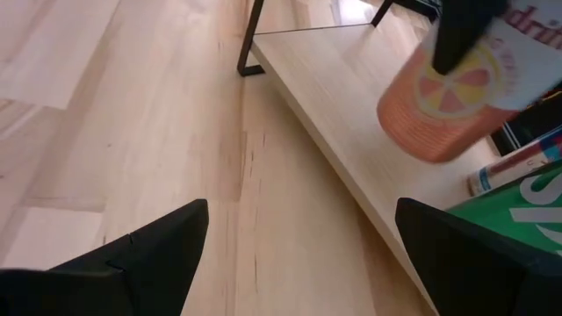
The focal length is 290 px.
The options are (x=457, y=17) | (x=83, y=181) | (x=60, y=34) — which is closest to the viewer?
(x=457, y=17)

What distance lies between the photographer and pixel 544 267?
0.187 ft

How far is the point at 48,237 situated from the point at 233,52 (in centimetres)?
24.0

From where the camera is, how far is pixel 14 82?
0.211 m

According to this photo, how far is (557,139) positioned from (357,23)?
341 mm

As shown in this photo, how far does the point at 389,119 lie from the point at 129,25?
26.4 centimetres

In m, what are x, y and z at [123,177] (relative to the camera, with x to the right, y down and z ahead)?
(-0.113, 0.013, 0.205)

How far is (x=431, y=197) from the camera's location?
248mm

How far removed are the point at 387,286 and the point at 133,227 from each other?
0.204 meters

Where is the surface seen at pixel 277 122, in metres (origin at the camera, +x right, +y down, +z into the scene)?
(-0.003, -0.037, 0.288)

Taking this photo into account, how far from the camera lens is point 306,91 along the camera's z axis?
25.8 cm

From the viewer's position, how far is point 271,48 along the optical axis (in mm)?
272

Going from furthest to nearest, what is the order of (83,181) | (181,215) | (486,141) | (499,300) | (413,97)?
(486,141) > (83,181) > (413,97) > (181,215) > (499,300)

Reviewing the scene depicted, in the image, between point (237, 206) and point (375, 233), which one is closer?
point (237, 206)

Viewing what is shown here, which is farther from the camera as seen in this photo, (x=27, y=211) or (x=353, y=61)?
(x=353, y=61)

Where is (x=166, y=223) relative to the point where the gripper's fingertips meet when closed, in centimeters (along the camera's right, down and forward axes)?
(-4.3, 0.0, -2.7)

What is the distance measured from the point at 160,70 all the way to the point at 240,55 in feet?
0.259

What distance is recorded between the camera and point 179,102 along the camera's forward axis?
0.257 m

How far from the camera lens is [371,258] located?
246 mm

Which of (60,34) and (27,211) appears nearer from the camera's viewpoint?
(27,211)

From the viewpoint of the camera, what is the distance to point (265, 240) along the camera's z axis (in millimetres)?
220

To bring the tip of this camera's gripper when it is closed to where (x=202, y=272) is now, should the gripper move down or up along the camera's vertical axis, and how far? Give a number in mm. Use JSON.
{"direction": "down", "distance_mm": 58}

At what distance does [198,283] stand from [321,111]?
0.547 feet

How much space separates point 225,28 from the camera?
1.097 feet

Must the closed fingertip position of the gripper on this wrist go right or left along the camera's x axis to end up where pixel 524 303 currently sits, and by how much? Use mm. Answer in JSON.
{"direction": "right", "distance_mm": 39}

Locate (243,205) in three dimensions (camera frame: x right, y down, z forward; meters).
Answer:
(-0.029, 0.037, 0.228)

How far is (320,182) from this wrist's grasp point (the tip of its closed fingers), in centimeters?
16.2
